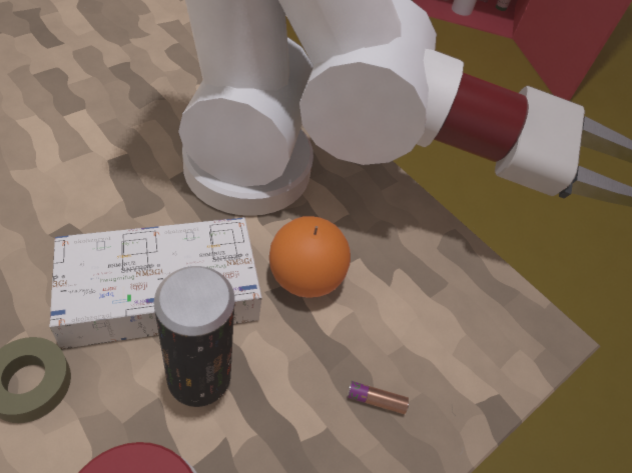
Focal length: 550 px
the box at 131,271 depth (from camera):
0.472 m
distance from camera to the can at 195,333:
0.349 m
depth of the battery at 378,397:
0.466 m
